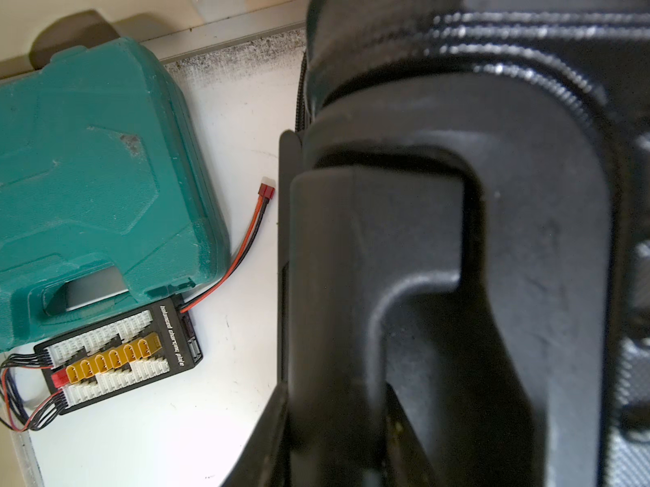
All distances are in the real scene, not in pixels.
distance the spot at pixel x=165, y=58 to the spot at pixel x=64, y=326 - 25.3 centimetres
the spot at pixel x=28, y=397/the spot at pixel x=482, y=216 farther from lens - the spot at pixel x=28, y=397
est. distance the spot at pixel x=482, y=216 to the spot at pixel x=300, y=466 - 6.7 centimetres
